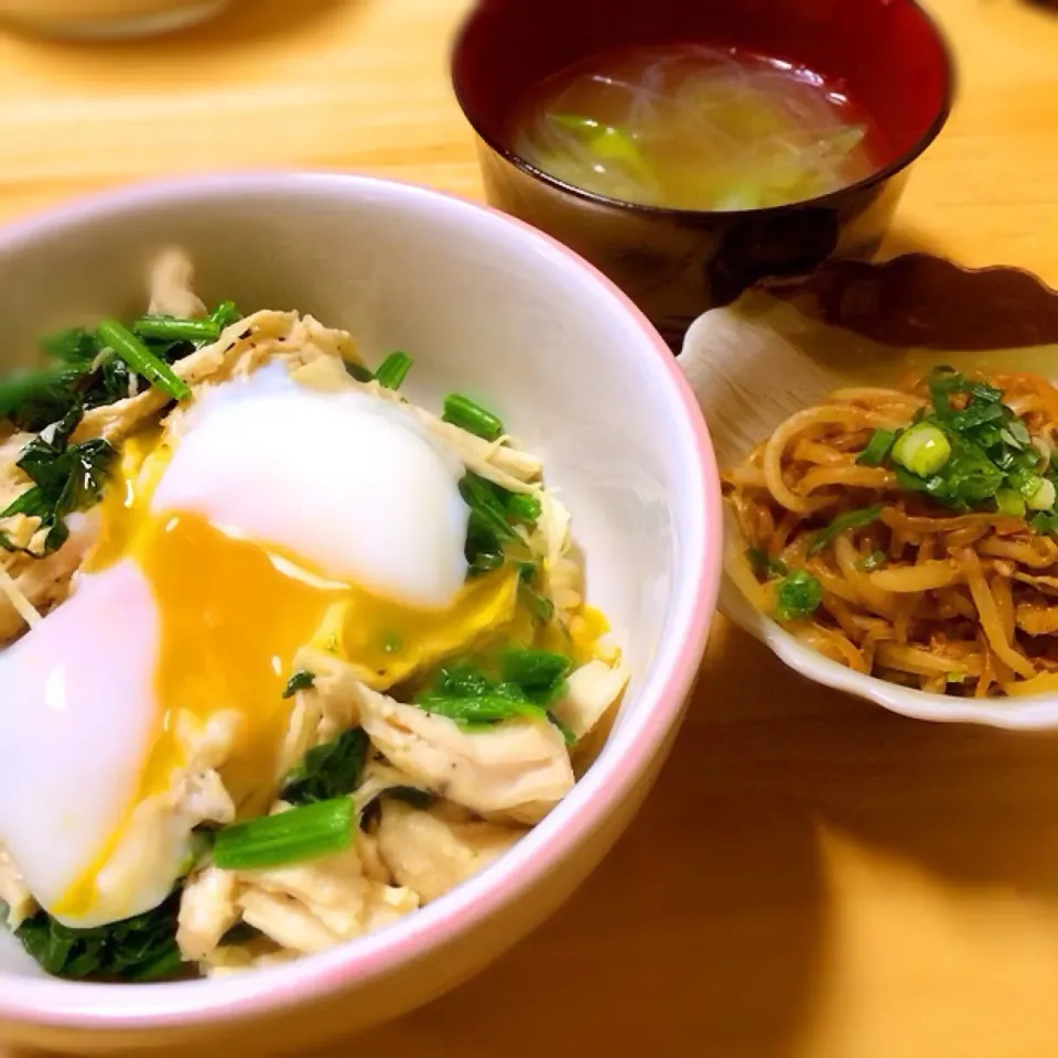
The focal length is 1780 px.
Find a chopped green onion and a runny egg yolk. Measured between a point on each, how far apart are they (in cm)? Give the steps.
Chopped green onion: at (285, 837), depth ≈ 29.7 cm
Runny egg yolk: at (256, 633), depth ≈ 30.6 cm
Gap across the image ≈ 3.4 cm
Depth gap = 30.6 − 29.7 = 0.9 cm
Straight-line distance = √(gap across the image² + depth gap²) = √(3.4² + 0.9²) = 3.5 cm
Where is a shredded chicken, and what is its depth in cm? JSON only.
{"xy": [473, 757], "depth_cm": 30.6}
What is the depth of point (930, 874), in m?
0.338
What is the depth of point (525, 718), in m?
0.312
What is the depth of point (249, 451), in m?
0.331
